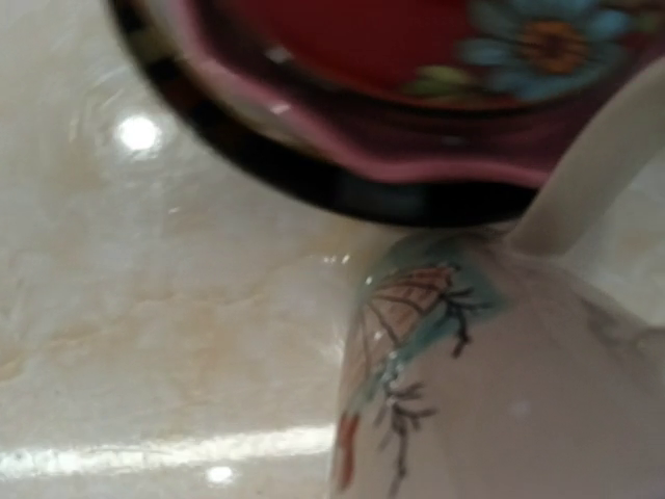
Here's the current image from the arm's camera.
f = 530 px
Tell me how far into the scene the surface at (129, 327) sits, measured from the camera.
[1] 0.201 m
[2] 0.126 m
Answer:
1
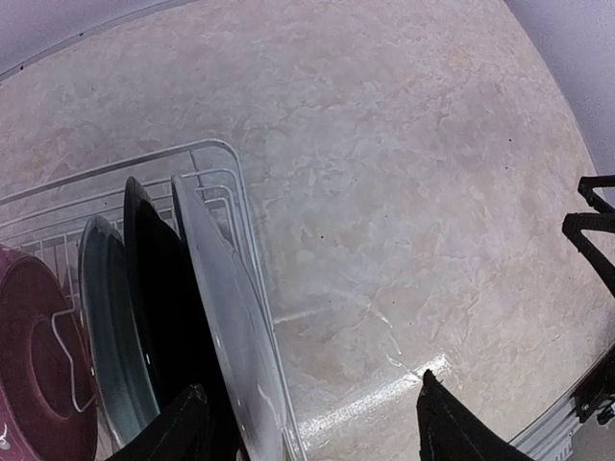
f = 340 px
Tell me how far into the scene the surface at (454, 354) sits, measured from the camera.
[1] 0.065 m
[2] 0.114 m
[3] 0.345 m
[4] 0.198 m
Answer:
3
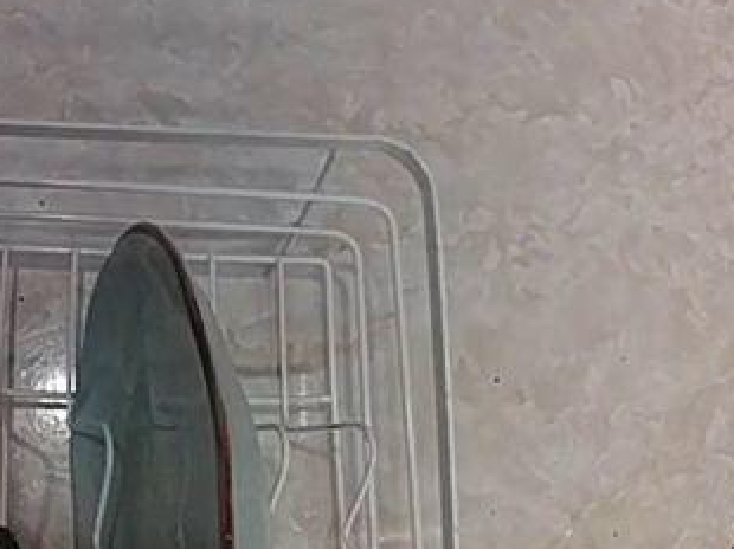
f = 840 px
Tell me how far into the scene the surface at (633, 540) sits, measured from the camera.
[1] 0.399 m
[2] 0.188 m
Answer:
1
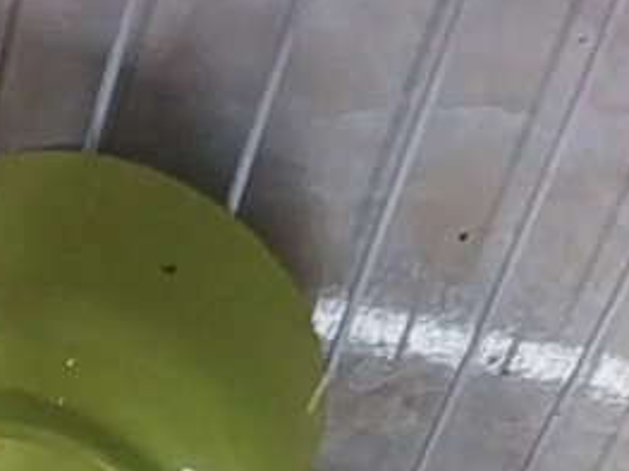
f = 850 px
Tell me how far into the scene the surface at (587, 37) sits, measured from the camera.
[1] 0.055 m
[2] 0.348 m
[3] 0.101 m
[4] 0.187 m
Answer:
4
